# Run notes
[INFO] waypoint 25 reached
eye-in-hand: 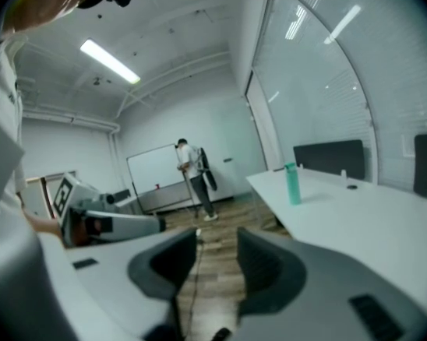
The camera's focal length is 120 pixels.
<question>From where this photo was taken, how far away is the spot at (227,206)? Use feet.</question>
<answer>The depth is 9 feet.</answer>
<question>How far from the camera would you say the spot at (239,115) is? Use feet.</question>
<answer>8 feet.</answer>
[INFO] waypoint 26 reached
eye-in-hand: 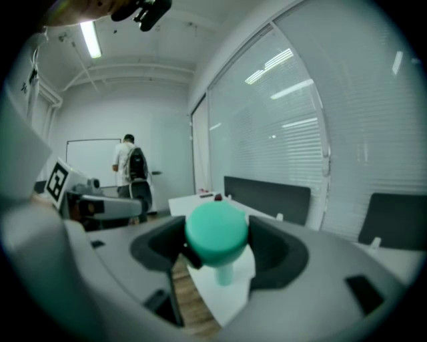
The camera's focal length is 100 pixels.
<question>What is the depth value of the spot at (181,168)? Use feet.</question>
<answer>7 feet.</answer>
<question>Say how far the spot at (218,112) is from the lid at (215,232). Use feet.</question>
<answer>Looks like 4 feet.</answer>
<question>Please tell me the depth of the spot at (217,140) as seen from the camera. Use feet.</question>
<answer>Its depth is about 4 feet.</answer>
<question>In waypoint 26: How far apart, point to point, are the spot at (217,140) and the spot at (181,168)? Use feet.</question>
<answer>Approximately 4 feet.</answer>
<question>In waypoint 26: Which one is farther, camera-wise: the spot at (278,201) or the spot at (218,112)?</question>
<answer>The more distant is the spot at (218,112).</answer>
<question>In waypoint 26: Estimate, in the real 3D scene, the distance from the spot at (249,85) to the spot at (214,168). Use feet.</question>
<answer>About 3 feet, straight-line.</answer>
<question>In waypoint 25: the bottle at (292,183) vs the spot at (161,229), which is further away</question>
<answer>the bottle at (292,183)</answer>
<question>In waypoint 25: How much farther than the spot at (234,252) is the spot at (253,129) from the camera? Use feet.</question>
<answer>I'd say 4 feet.</answer>
